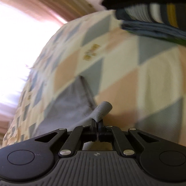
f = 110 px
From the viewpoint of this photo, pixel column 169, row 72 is 7.8 in away.
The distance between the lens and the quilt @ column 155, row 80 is 8.5 in.
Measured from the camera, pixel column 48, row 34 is 57.3 in away.
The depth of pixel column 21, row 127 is 31.1 in.
